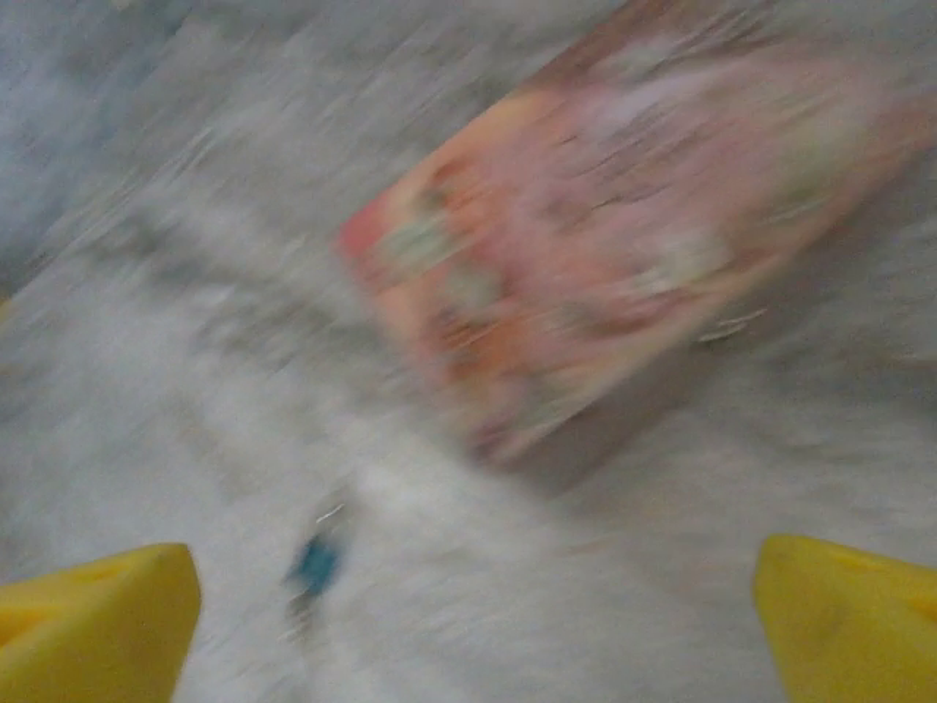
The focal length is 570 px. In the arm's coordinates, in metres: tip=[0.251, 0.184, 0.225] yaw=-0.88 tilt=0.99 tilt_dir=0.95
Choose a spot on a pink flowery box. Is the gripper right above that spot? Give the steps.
Pink flowery box: pixel (617, 223)
Going straight down, the gripper lands at: (640, 626)
Error right in the image ≈ 0.025 m (measured parallel to the ground, though from here the point appears left of the landing spot)
Error up in the image ≈ 0.164 m
Image right, in the arm's axes = (cos(yaw), sin(yaw)) = (cos(-0.88), sin(-0.88)) = (0.637, -0.771)
Image up, in the arm's axes = (-sin(yaw), cos(yaw)) = (0.771, 0.637)
Move = error right × image right + error up × image up = 0.025 × (0.637, -0.771) + 0.164 × (0.771, 0.637) = (0.142, 0.085) m
Target = tip + move = (0.251, 0.184) + (0.142, 0.085) = (0.393, 0.269) m
Distance to move = √(0.142² + 0.085²) = 0.165 m
Lined up (within 0.02 m)? 0.165 ≥ 0.02, so no
